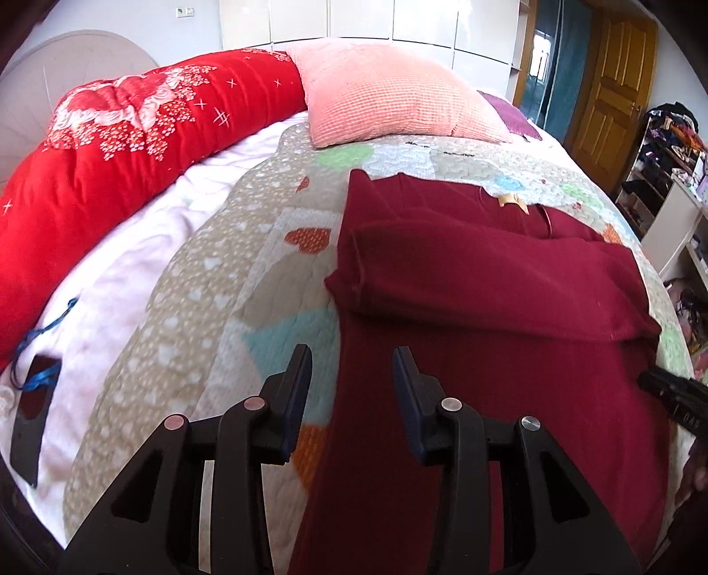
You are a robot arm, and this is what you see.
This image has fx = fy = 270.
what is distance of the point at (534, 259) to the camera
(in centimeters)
21.3 centimeters

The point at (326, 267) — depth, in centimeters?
23.7 centimeters

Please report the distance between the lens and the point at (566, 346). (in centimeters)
17.1 centimeters

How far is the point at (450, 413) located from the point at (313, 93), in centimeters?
49.3 centimeters

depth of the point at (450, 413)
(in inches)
2.8 inches

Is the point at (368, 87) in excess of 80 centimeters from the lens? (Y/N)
N

